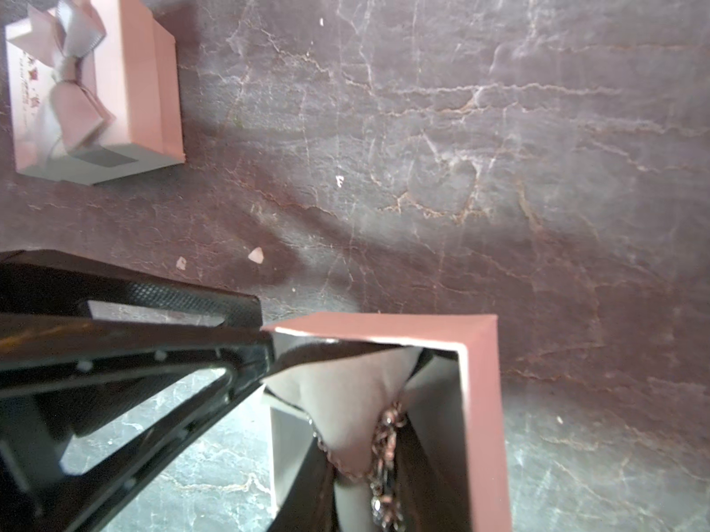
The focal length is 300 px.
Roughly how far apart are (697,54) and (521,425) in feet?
0.543

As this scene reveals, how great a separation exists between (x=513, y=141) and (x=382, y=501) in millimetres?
141

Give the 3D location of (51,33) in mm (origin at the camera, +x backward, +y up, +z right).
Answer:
(-143, 104, -145)

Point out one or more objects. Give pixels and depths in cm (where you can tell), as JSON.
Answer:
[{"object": "rose-toned chain necklace", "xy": [384, 437]}, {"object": "pink bow-tied carton", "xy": [125, 91], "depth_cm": 14.1}]

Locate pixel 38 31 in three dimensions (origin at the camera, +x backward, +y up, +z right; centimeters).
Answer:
(-14.6, 10.7, -15.4)

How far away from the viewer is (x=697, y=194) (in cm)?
12.1

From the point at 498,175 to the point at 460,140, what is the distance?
23 millimetres

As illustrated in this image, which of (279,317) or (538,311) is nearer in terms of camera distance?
(538,311)

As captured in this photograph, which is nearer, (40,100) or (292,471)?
(292,471)

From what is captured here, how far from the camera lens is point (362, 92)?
152mm

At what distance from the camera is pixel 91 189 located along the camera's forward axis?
191mm

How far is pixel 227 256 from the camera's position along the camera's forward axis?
17.0 centimetres

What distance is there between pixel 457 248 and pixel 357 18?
12.2cm

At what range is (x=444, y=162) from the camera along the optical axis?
0.143m

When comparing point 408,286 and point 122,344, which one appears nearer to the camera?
point 122,344

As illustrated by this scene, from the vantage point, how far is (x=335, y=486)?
0.234 ft

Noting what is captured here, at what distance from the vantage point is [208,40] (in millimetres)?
171

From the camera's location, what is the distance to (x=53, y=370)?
0.070 m
